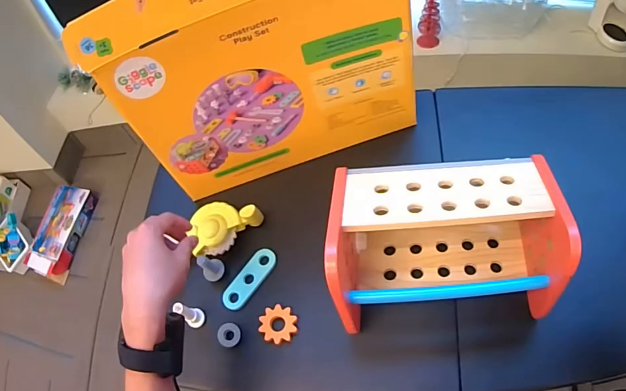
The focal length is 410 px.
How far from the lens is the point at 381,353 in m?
0.477

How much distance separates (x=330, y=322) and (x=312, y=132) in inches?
10.73

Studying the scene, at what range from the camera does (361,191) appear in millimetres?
442

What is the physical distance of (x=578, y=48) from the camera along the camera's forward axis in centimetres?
108.3

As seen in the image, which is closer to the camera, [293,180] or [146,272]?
[146,272]

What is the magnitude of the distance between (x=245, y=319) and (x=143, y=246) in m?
0.200

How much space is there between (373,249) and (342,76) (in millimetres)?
234

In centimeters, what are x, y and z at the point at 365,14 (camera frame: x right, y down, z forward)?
(5.7, -21.2, 44.0)

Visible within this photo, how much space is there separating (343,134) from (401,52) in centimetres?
16.2

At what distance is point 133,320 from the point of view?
1.181 ft

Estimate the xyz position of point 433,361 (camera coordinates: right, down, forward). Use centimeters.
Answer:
(14.2, 20.7, 45.7)

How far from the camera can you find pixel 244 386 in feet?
1.629

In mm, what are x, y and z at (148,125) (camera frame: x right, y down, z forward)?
(-220, -88, 501)

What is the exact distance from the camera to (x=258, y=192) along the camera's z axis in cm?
63.9

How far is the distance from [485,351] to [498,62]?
40.84 inches

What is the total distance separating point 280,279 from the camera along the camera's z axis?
55.5cm

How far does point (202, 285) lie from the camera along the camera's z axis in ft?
1.864

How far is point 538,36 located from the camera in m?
1.111

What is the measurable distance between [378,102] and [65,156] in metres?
1.595
